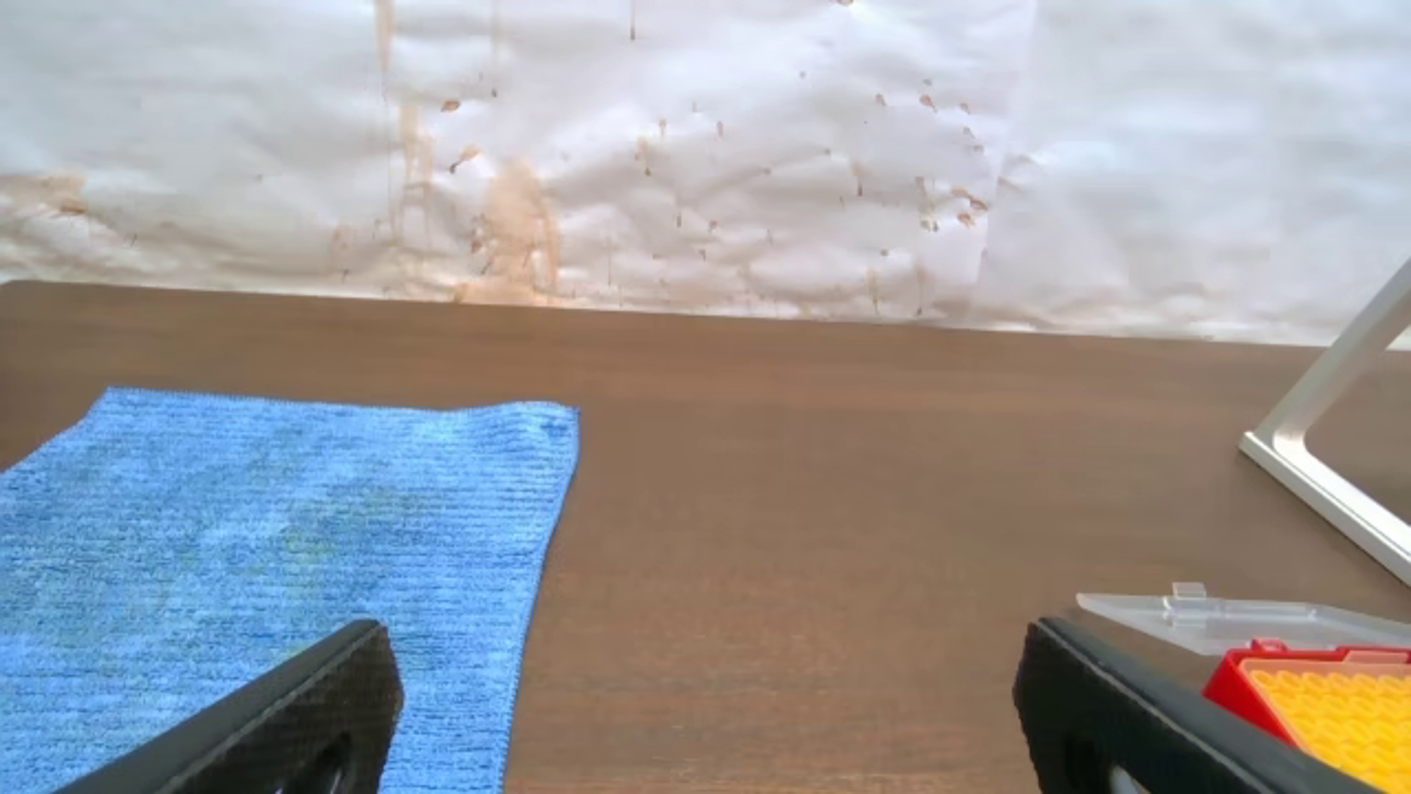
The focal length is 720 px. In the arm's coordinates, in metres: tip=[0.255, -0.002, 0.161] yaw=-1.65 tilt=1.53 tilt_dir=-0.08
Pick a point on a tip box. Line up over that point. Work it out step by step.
Tip box: pixel (1319, 706)
Going straight down, the gripper lands: below the image
Gap right in the image: about 0.208 m
Gap up in the image: about 0.100 m
Image right, in the arm's axes = (cos(yaw), sin(yaw)) = (cos(-1.65), sin(-1.65)) = (-0.079, -0.997)
Image up, in the arm's axes = (-sin(yaw), cos(yaw)) = (0.997, -0.079)
Move = gap right * image right + gap up * image up = 0.208 * (-0.079, -0.997) + 0.100 * (0.997, -0.079) = (0.083, -0.215) m
Target = tip + move = (0.255, -0.002) + (0.083, -0.215) = (0.338, -0.217) m
Length of the move = sqrt(0.083^2 + (-0.215)^2) = 0.230 m
Lined up before moving (within 0.02 m)? 0.230 >= 0.02, so no
